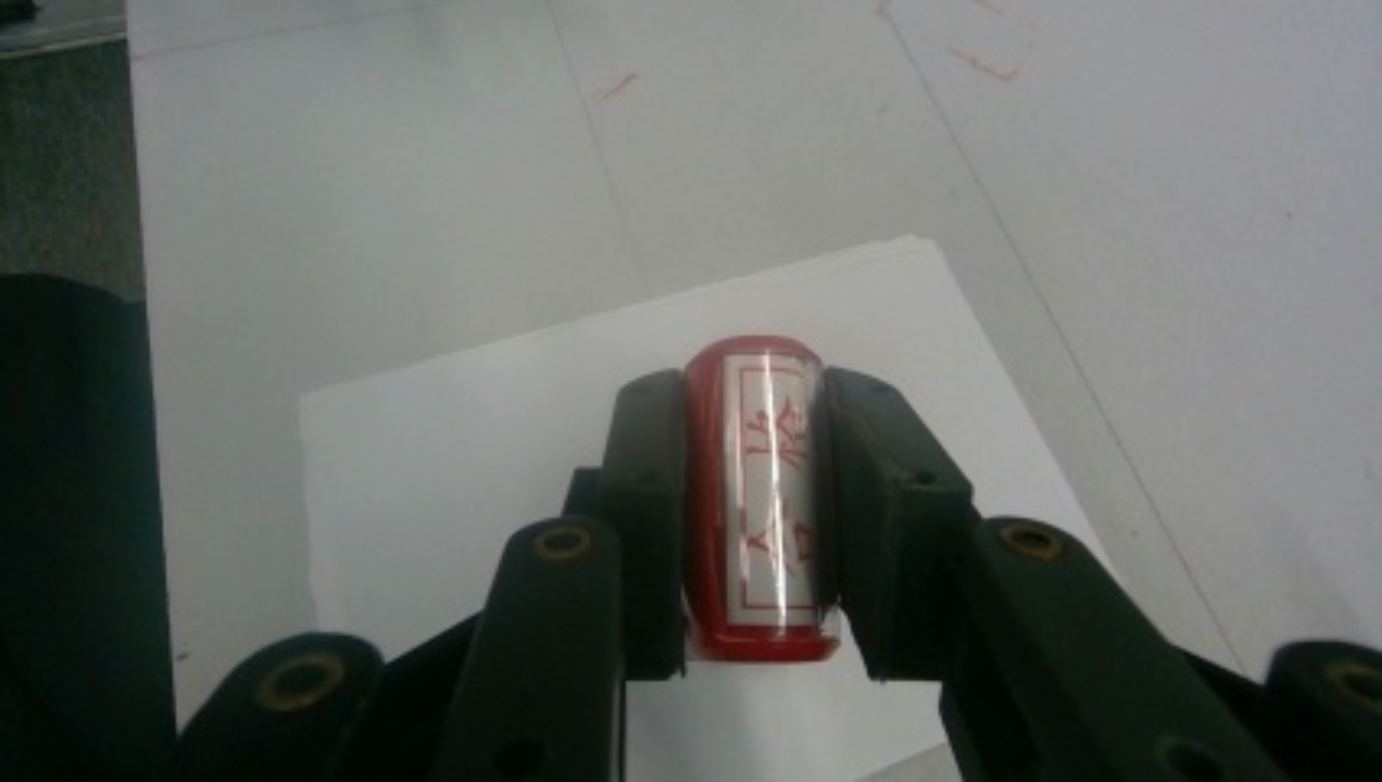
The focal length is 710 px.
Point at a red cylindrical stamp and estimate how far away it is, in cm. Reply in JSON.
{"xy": [761, 601], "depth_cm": 8.4}
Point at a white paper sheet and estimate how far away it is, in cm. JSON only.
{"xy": [448, 441], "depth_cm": 14.9}
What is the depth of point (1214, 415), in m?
0.163
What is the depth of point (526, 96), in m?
0.183
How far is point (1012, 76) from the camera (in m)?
0.196
